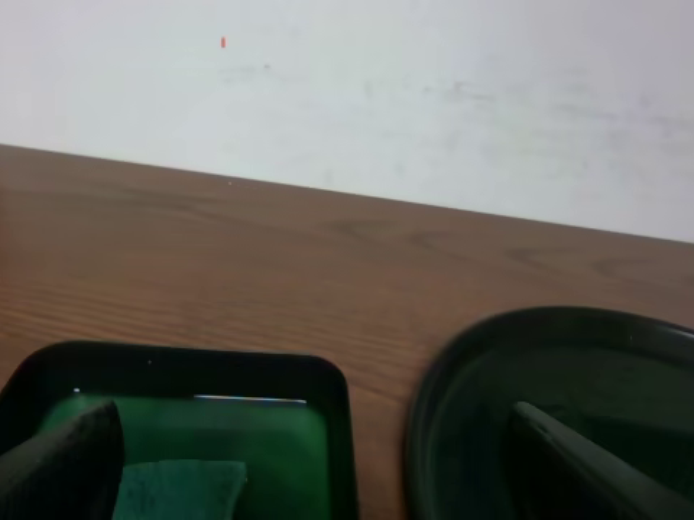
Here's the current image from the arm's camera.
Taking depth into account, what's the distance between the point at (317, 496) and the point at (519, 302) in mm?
283 mm
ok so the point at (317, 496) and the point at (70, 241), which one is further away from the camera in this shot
The point at (70, 241)
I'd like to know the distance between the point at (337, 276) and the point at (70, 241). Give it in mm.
265 mm
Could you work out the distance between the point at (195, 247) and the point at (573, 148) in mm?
449 mm
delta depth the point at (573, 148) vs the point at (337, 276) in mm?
121 mm
